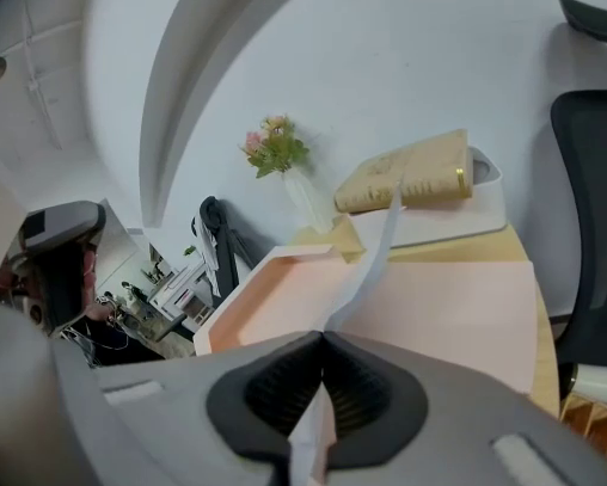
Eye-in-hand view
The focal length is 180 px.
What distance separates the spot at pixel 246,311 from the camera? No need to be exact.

17 inches.

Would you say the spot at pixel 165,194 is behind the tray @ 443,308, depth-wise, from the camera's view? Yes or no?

Yes.

